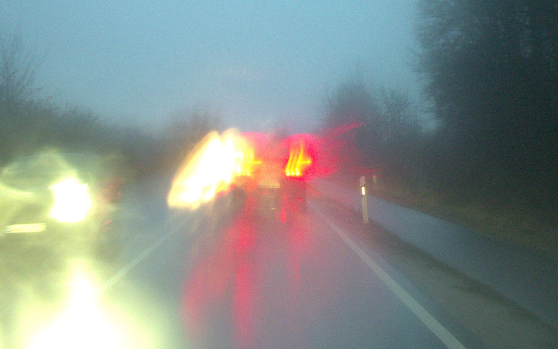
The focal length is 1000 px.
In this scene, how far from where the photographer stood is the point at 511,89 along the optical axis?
102 ft

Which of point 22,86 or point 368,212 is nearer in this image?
point 368,212

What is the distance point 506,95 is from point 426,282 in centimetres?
1908

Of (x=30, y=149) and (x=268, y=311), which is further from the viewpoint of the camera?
(x=30, y=149)

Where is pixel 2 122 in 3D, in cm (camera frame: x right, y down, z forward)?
(-1004, -176, 3645)

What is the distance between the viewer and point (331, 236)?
21632mm

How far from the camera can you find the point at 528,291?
12.3 m

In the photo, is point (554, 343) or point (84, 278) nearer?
point (554, 343)

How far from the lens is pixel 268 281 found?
2164 cm

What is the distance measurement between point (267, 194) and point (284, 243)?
3.69 ft

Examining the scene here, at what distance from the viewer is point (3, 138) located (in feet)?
120

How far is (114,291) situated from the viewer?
11255mm

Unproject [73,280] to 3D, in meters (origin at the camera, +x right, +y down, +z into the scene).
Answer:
(-3.18, 1.69, 15.52)

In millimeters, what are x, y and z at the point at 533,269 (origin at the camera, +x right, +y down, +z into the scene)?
(3905, 1493, 15150)

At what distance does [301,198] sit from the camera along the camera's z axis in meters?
21.7

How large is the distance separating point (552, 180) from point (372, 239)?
89.9 feet

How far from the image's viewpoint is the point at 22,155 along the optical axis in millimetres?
37298

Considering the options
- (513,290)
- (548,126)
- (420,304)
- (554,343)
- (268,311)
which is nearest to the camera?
(554,343)

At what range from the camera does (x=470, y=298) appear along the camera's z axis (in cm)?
1174

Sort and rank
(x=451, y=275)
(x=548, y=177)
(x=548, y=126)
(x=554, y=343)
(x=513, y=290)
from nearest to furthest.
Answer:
(x=554, y=343) < (x=513, y=290) < (x=451, y=275) < (x=548, y=126) < (x=548, y=177)

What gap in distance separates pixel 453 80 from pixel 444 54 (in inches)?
102

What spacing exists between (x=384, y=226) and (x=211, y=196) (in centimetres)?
401

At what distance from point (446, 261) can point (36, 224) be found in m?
6.44
